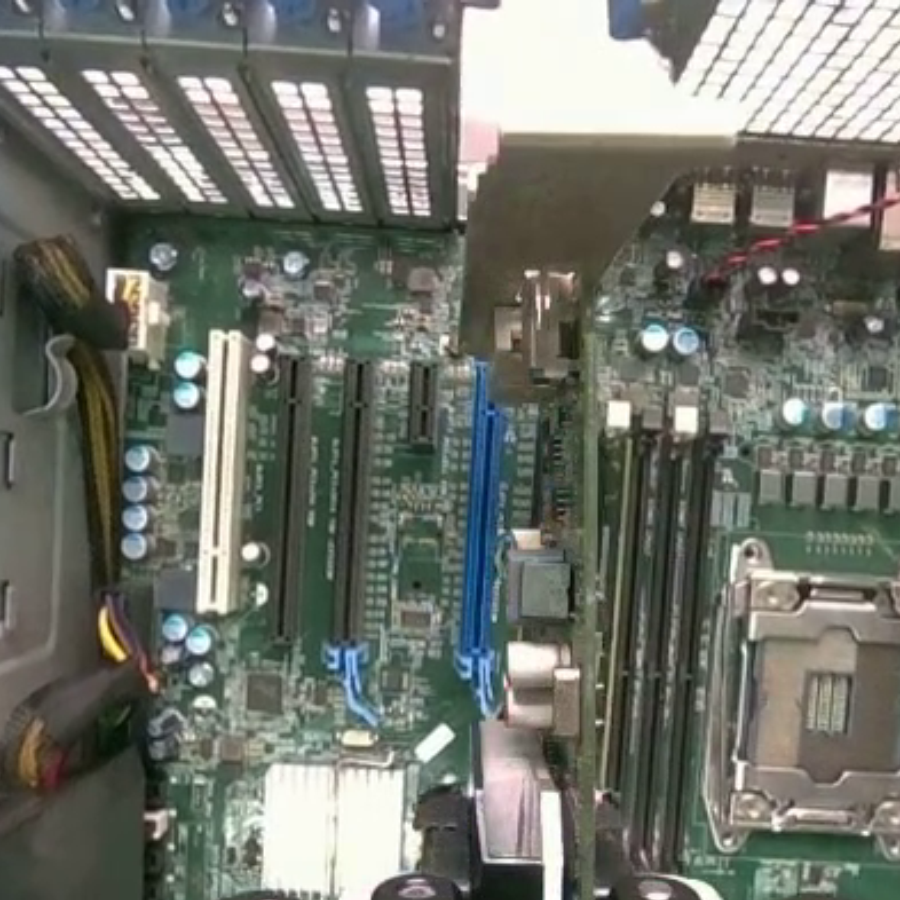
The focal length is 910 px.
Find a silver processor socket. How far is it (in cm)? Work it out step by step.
Position in the image: (827, 713)
Endpoints: (817, 831), (833, 575)
Apparent span = √((833 - 817)² + (831 - 575)²) = 256 px
Physical span ≈ 8.3 cm
Depth = focal length · physical span / apparent span = 910 · 8.3 / 256 = 29.5 cm
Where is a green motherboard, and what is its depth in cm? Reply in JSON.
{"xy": [401, 527], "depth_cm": 28.8}
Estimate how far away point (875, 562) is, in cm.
29.0
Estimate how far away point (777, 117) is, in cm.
23.8
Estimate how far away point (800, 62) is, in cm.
20.9
